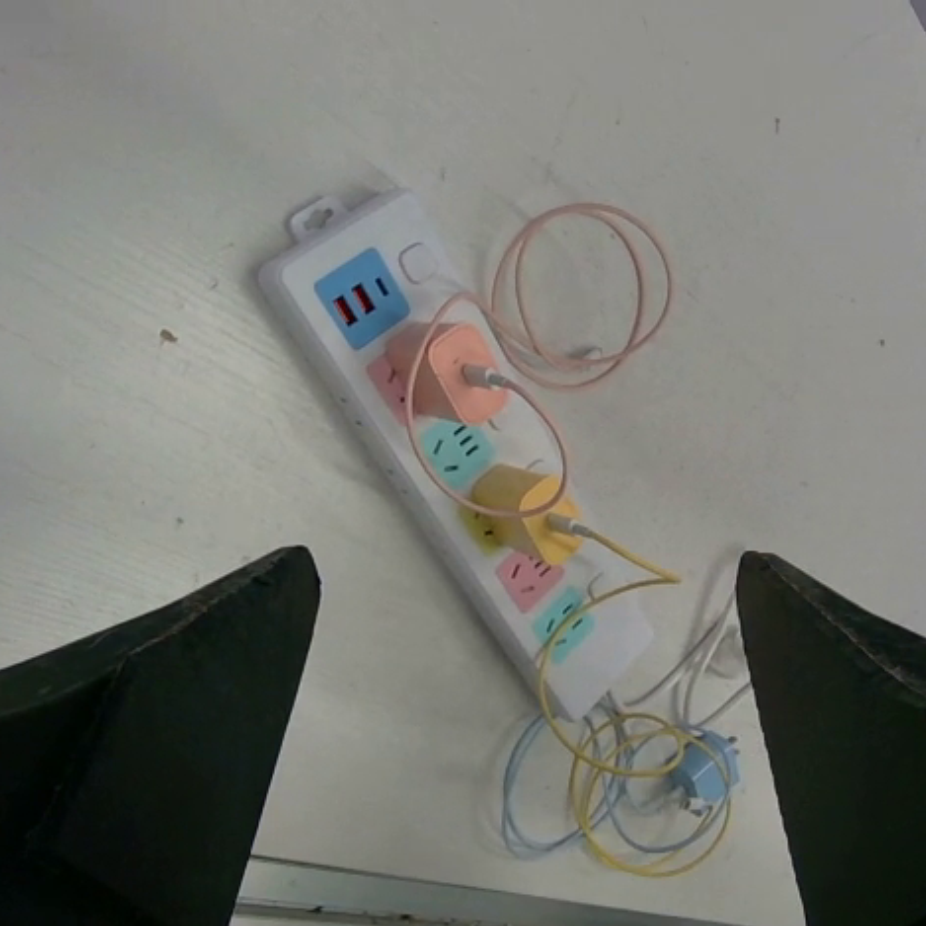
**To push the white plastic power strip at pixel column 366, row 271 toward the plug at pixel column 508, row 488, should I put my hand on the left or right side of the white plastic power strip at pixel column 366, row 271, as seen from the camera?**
left

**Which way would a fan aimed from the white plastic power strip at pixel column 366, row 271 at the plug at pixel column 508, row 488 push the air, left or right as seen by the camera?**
right

